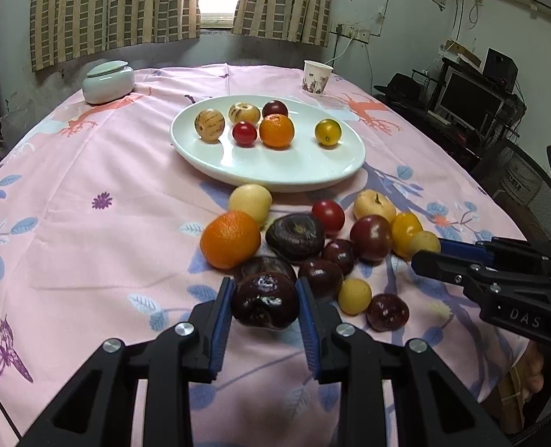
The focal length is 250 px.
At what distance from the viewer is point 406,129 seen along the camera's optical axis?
18.10 inches

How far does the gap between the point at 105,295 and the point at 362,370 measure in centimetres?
17.4

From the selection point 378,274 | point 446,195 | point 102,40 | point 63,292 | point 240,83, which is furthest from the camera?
point 102,40

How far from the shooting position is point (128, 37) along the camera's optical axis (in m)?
0.681

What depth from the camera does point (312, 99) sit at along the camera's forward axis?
20.25 inches

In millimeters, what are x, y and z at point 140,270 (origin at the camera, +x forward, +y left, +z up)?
(166, 103, -37)

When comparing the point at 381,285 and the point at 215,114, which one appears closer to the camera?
the point at 381,285

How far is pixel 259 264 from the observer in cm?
16.7

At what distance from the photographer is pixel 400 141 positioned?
0.412 m

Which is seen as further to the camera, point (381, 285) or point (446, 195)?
point (446, 195)

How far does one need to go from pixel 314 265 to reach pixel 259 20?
1.158 m

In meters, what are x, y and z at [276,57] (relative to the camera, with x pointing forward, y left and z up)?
(1.058, -0.016, 0.860)

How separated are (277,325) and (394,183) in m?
0.276

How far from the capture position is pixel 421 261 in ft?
0.480

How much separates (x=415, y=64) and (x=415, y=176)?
4.848 ft

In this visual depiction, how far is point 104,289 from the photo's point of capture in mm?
147

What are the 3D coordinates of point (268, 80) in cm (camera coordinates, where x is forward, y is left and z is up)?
(58.4, 1.6, 38.9)

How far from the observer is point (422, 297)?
185 millimetres

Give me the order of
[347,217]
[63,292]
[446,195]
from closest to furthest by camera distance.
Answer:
[63,292] → [347,217] → [446,195]

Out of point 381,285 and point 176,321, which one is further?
point 381,285

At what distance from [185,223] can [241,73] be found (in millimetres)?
585

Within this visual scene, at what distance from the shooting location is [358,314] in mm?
168

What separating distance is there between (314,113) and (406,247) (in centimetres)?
27.7
